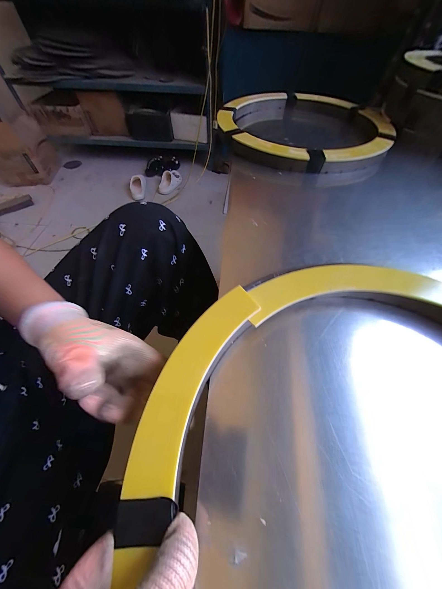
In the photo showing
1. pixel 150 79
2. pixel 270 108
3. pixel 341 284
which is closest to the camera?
pixel 341 284

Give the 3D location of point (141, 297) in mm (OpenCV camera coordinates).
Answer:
(-128, 5, 348)

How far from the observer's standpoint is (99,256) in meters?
0.30

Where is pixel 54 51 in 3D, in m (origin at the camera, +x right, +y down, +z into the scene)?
(-1.012, -1.478, 1.308)

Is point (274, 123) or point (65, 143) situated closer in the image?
point (274, 123)

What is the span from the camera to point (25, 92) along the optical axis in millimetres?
1415

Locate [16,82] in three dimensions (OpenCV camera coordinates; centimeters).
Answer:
(-132.6, -137.3, 139.3)

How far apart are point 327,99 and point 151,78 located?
134.6 cm

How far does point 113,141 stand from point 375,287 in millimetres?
1983

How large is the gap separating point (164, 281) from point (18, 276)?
6.89 inches

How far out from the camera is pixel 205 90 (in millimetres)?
1271

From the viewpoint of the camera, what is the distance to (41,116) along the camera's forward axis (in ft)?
4.91

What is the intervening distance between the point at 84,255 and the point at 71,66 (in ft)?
5.99

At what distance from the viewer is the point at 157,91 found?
1368 millimetres

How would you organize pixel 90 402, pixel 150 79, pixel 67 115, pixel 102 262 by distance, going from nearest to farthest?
pixel 90 402, pixel 102 262, pixel 150 79, pixel 67 115

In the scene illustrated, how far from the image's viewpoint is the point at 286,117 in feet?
1.83

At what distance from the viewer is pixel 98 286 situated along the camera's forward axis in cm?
31.7

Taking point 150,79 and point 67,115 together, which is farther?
point 67,115

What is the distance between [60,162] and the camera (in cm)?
161.5

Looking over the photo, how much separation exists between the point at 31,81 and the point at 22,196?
0.73 meters

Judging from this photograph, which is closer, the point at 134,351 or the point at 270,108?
the point at 134,351

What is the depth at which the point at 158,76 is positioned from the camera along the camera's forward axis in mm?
1289

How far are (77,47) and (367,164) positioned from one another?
1900mm
